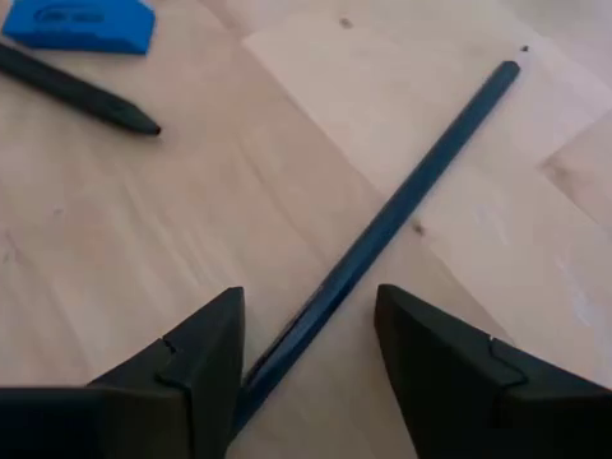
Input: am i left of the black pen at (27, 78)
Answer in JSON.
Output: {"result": false}
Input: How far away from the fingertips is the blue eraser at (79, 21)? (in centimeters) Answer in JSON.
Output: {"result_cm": 11.9}
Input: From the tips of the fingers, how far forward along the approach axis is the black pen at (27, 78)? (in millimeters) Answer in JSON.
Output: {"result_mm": 43}
